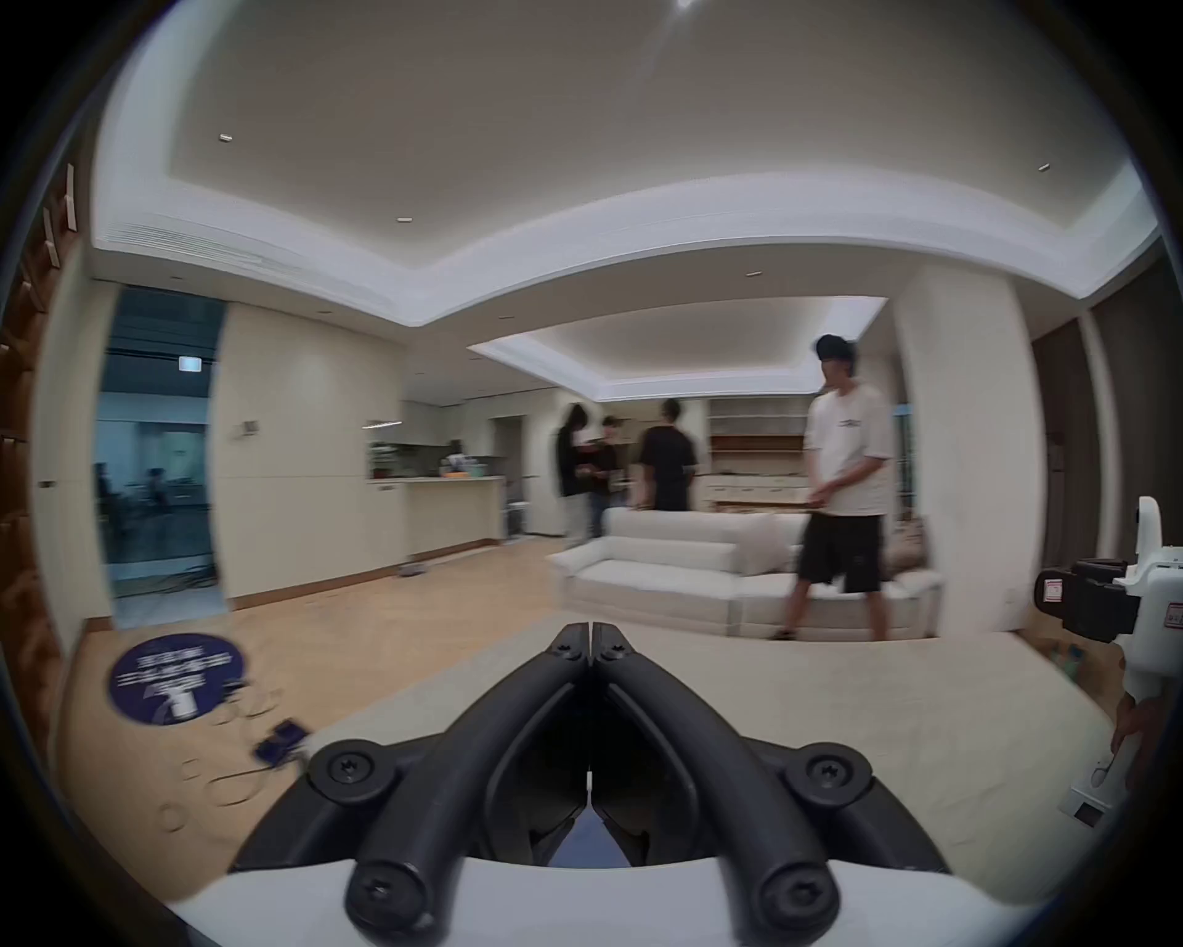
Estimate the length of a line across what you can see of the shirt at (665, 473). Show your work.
Physical size: about 71.9 cm
Edge pixels: (659, 509), (673, 427)
Apparent size = sqrt((673 - 659)^2 + (509 - 427)^2) = 83 px
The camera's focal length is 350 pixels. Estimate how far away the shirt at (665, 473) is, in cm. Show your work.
Distance from the camera = focal length * physical size / apparent size = 350 * 71.9 / 83 = 303.2 cm
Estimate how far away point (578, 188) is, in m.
1.613
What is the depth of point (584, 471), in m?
3.063
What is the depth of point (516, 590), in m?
3.034
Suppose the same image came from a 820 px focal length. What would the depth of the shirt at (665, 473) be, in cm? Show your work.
Distance from the camera = focal length * physical size / apparent size = 820 * 71.9 / 83 = 710.3 cm
